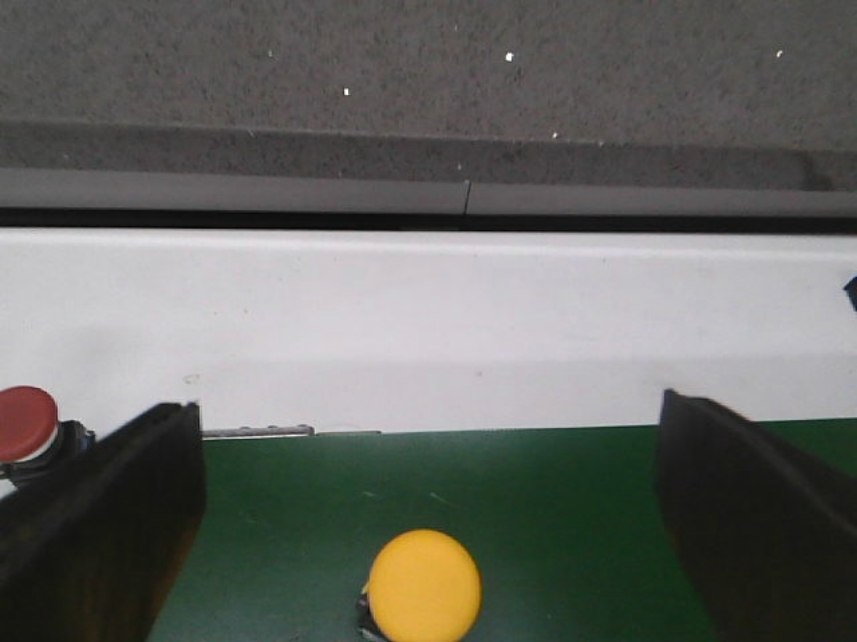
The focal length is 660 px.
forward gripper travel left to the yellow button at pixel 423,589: 2 inches
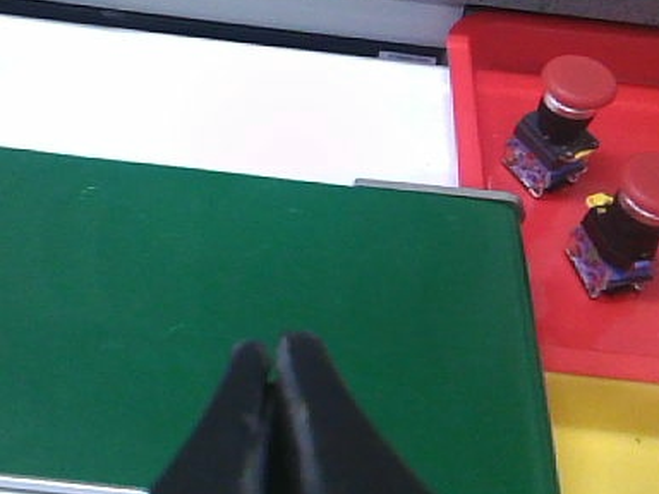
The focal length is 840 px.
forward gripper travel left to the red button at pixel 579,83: 13 inches
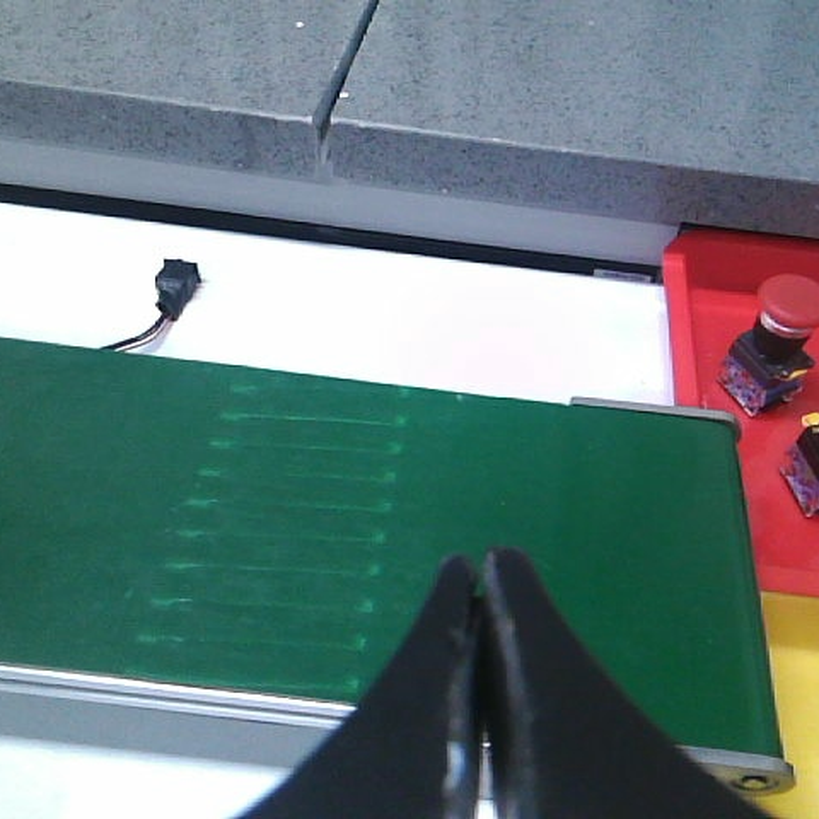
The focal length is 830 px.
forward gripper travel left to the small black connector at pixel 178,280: 16 inches
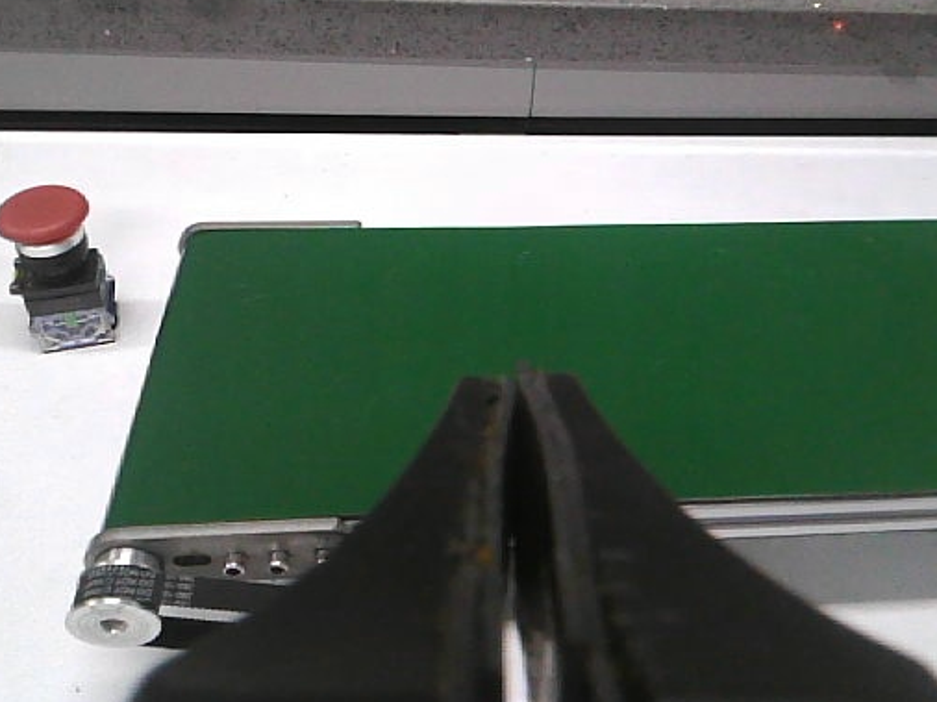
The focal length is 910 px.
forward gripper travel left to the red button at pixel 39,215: 11 inches
